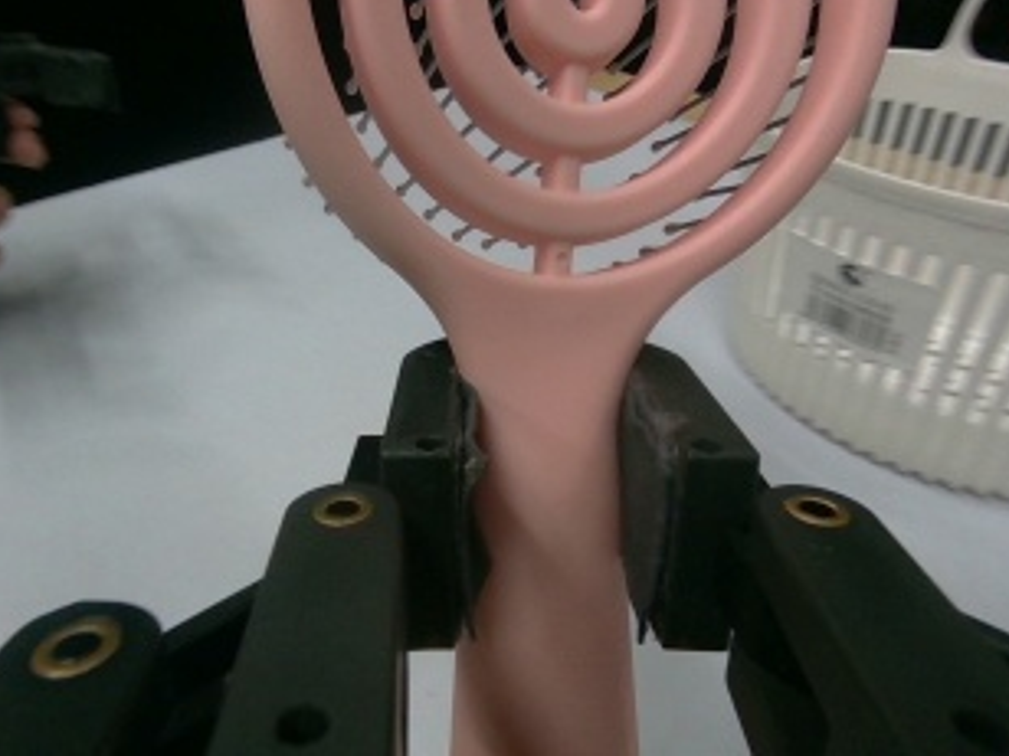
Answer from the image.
length estimate for the small sticker at column 869, row 306: 1.8 inches.
the basket at column 948, row 306 observed depth: 7.6 inches.
distance from camera to the small sticker at column 869, row 306: 8.3 inches.
3D dist the basket at column 948, row 306 to the small sticker at column 869, row 306: 0.8 inches.
